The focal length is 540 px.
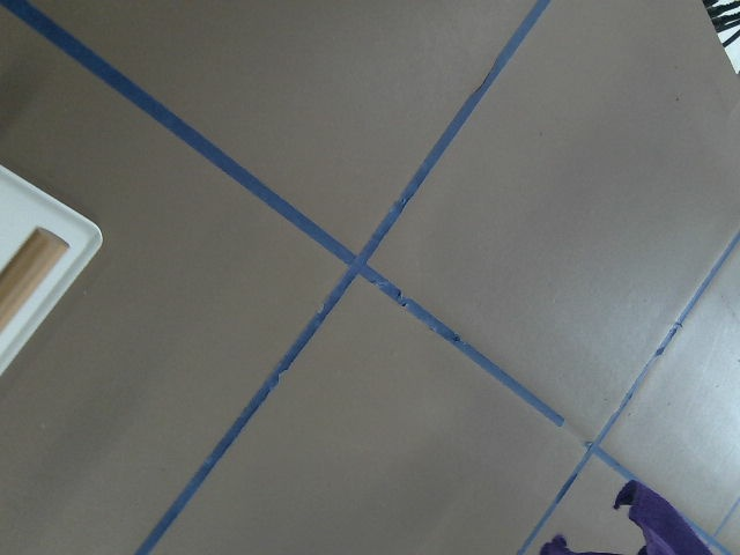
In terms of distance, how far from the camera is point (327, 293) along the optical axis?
0.412m

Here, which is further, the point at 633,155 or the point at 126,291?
the point at 633,155

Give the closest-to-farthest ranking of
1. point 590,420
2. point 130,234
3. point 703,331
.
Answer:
point 130,234 → point 590,420 → point 703,331

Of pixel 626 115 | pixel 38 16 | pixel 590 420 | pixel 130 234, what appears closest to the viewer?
pixel 38 16

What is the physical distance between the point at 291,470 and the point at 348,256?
0.183 meters

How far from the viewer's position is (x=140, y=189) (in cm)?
33.4

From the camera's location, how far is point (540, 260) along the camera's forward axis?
1.654 ft

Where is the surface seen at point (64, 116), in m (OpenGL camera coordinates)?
(-0.175, 0.094, -0.306)

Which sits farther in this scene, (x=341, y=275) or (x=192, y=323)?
(x=341, y=275)

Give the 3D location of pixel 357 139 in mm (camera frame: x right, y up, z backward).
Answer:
(-9, 102, -390)

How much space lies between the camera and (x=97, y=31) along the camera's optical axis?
11.90 inches

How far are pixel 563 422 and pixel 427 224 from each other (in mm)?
298

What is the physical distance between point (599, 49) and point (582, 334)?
0.901 feet

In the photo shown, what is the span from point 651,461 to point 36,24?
0.769m

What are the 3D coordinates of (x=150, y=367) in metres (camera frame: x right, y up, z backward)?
(-0.149, -0.059, -0.366)

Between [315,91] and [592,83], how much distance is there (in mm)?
262

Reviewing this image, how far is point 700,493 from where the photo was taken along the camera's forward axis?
77.3 cm

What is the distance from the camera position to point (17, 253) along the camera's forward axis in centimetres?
22.6

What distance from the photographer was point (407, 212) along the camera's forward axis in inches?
16.72

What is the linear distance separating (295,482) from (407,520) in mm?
137

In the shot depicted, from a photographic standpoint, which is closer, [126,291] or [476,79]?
[126,291]

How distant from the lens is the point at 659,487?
2.347 ft

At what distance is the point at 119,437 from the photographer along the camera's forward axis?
36.9 centimetres
